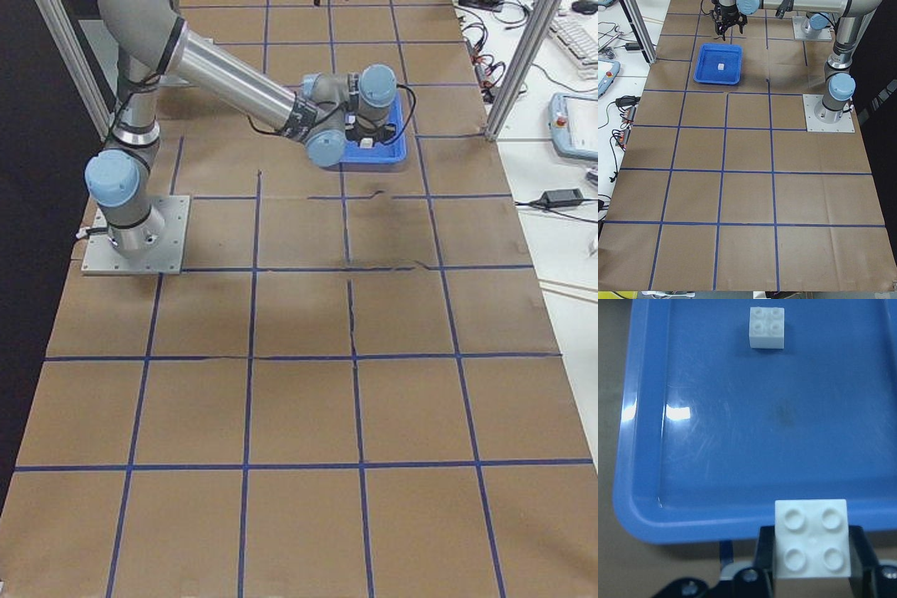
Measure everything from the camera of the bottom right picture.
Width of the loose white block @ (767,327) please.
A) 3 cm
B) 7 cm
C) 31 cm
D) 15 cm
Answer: A)
